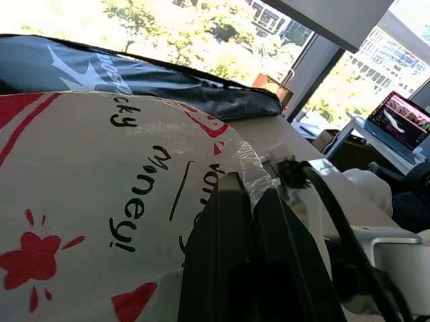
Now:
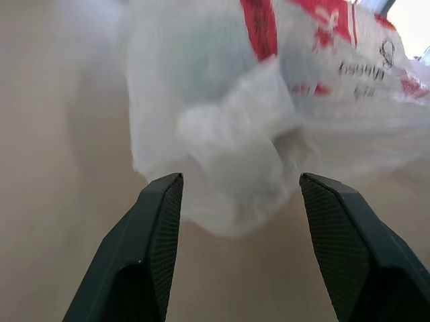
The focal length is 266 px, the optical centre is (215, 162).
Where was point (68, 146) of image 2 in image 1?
out of view
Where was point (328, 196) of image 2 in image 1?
on the gripper
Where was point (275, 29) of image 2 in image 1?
out of view
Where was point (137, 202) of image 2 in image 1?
on the gripper
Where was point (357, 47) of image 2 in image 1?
out of view
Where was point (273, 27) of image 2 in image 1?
out of view
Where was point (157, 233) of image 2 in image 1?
on the gripper
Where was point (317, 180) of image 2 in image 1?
on the gripper
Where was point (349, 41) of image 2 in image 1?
out of view
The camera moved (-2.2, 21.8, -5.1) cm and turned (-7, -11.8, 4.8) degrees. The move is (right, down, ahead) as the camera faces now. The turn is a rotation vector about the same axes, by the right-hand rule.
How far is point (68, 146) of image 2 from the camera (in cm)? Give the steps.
In image 1: out of view, so can't triangulate
Depth ~ 16.7 cm
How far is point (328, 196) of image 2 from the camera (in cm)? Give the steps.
In image 1: it moves with the camera, so can't triangulate
Depth ~ 8.0 cm
